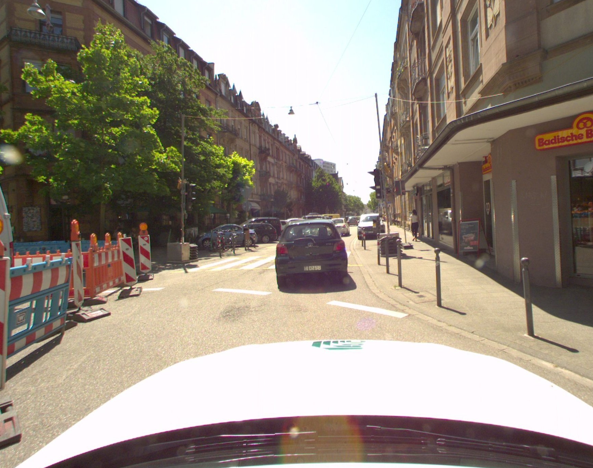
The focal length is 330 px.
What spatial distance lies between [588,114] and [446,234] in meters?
5.43

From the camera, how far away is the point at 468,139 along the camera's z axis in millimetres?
6690

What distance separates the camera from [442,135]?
6460 millimetres

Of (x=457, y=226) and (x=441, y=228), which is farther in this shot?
(x=441, y=228)

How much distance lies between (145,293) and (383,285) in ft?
17.9

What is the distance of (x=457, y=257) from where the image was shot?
9473 mm

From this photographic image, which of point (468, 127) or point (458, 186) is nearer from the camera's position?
point (468, 127)

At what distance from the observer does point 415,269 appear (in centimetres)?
835

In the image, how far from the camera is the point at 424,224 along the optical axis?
48.6ft

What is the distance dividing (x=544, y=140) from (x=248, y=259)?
11.0 meters

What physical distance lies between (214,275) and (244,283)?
2.10 meters

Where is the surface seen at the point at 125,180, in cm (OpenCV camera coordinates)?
(-671, -215, 1394)

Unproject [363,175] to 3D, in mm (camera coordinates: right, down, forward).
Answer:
(2616, -2235, 12401)

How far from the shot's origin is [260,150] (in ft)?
173

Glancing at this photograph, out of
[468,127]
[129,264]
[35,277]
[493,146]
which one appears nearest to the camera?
[35,277]

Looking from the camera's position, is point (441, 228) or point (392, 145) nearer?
point (441, 228)

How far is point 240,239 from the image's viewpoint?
1973 centimetres

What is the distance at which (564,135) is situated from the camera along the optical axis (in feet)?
17.0

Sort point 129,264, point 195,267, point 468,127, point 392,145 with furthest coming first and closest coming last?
point 392,145, point 195,267, point 129,264, point 468,127

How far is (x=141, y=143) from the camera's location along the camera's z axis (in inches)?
608

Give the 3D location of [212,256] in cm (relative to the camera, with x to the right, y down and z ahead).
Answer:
(-387, 104, 1629)

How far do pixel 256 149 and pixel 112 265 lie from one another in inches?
1844

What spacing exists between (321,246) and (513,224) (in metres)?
3.93
